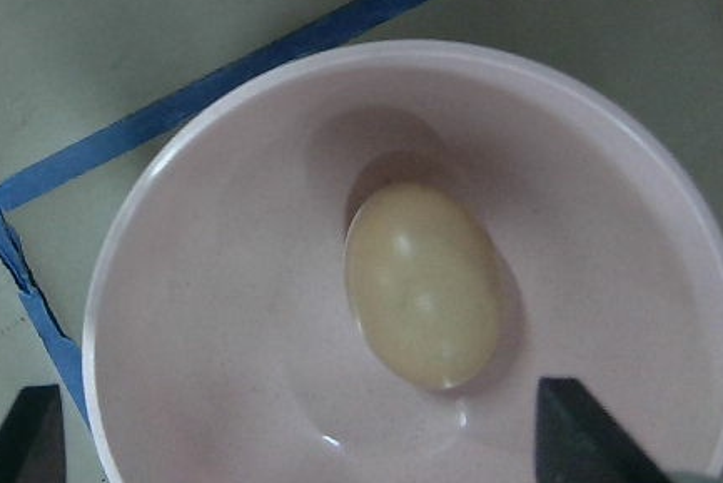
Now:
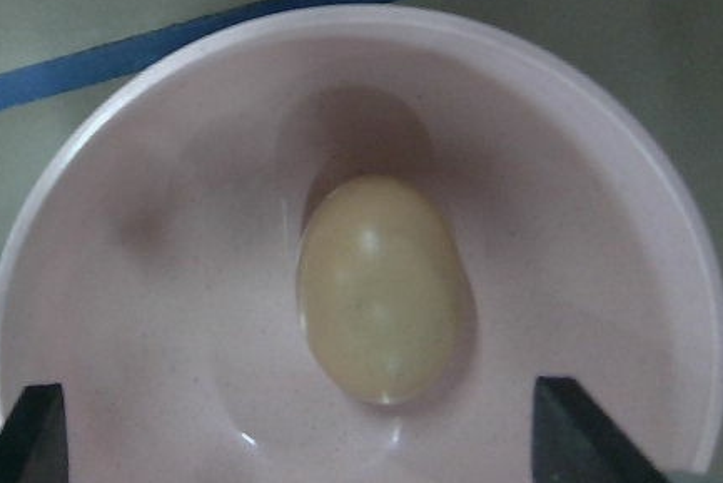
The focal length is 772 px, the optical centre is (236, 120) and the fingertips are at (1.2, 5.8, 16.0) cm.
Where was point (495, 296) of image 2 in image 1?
[531, 269]
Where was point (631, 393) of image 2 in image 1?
[667, 339]
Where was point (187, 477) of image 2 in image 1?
out of view
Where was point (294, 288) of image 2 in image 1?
[346, 298]
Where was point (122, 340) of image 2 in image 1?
[205, 371]
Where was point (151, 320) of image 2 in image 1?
[226, 349]
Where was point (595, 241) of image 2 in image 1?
[607, 209]
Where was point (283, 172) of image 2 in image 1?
[317, 195]
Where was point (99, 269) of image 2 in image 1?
[171, 313]
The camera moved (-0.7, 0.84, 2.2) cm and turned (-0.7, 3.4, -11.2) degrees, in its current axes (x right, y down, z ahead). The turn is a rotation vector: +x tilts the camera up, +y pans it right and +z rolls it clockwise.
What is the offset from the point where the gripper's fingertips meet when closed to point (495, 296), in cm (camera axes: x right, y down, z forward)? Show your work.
Match in image 1: (531, 269)
Lens distortion: small
Without the rotation = (531, 269) rotated by (0.7, -3.4, 11.2) degrees = (447, 305)
Shift in x = 447 - 495 = -48 px
Pixels from centre = 447 - 236 = 211 px
Depth = (focal length · move right - pixels from centre · move ahead) / shift = (772 · (-0.7) - 211 · 2.2) / (-48) = (-540.4 - 464.2) / (-48) = -1004.6 / (-48) = 20.9 cm
Right of the camera = (x - centre x) · depth / focal length = (495 - 236) · 20.9 / 772 = 7.0 cm
Down from the camera = (y - centre y) · depth / focal length = (296 - 120) · 20.9 / 772 = 4.8 cm
From the fingertips = (right, down, depth) - fingertips = (7.0, 4.8, 20.9) - (1.2, 5.8, 16.0) = (5.8, -1.0, 4.9) cm
Between the fingers? no
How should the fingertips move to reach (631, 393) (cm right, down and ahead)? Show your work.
Match in image 1: (667, 339)
Lens distortion: small
Without the rotation = (667, 339) rotated by (0.7, -3.4, 11.2) degrees = (560, 395)
Shift in x = 560 - 631 = -71 px
Pixels from centre = 560 - 236 = 324 px
Depth = (focal length · move right - pixels from centre · move ahead) / shift = (772 · (-0.7) - 324 · 2.2) / (-71) = (-540.4 - 712.8) / (-71) = -1253.2 / (-71) = 17.7 cm
Right of the camera = (x - centre x) · depth / focal length = (631 - 236) · 17.7 / 772 = 9.1 cm
Down from the camera = (y - centre y) · depth / focal length = (393 - 120) · 17.7 / 772 = 6.3 cm
From the fingertips = (right, down, depth) - fingertips = (9.1, 6.3, 17.7) - (1.2, 5.8, 16.0) = (7.9, 0.5, 1.7) cm
Between the fingers? no
